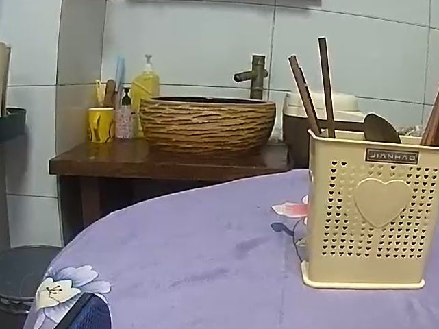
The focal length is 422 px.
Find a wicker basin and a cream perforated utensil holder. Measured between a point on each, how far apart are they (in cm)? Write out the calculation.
Wicker basin: at (207, 122), depth ≈ 101.1 cm
Cream perforated utensil holder: at (375, 211), depth ≈ 40.5 cm
Offset in the image plane ≈ 31.5 cm
Depth offset = 101.1 - 40.5 = 60.6 cm
Straight-line distance = sqrt(offset in the image plane^2 + depth offset^2) = sqrt(31.5^2 + 60.6^2) = 68.3 cm
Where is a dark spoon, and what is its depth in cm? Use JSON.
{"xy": [379, 129], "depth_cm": 43.3}
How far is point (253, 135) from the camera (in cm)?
108.9
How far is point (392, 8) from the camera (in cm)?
144.2
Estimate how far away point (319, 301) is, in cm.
39.4
